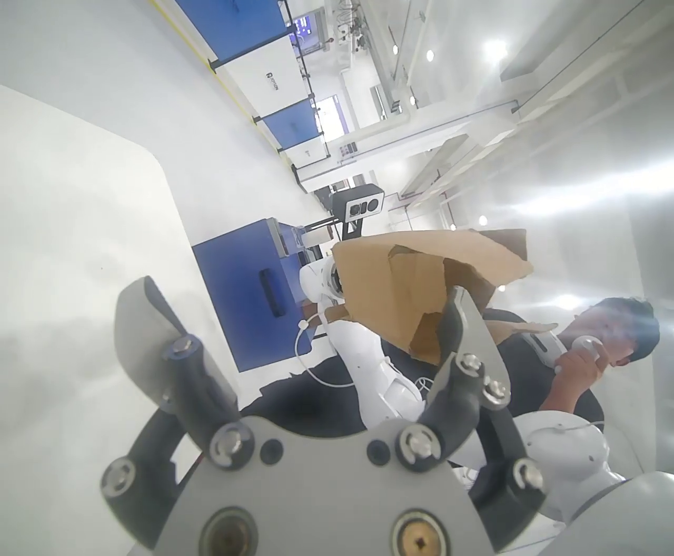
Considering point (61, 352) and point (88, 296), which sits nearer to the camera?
point (61, 352)

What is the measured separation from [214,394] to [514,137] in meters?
7.313

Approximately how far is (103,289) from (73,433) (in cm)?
18.4

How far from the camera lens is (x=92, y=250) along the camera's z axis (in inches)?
13.64

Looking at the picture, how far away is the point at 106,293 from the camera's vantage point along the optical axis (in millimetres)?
348

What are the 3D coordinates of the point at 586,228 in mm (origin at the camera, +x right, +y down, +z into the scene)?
(4540, -868, 4131)

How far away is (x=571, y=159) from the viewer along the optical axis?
4218mm

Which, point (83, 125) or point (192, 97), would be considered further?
point (192, 97)

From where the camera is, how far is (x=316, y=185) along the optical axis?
669.6 centimetres

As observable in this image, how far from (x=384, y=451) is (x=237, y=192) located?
303.1 centimetres

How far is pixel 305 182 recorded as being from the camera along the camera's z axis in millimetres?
6438

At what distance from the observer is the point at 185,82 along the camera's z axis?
2.259 meters

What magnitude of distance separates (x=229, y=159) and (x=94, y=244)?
2854 mm

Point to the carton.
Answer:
[422,275]

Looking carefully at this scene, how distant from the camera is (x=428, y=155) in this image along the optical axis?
22.639 feet

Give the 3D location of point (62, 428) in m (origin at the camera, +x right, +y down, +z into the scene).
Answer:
(-0.285, 0.162, 0.246)

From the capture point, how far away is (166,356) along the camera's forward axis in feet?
0.248

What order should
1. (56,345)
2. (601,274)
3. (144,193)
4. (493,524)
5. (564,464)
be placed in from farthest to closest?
(601,274), (144,193), (564,464), (56,345), (493,524)
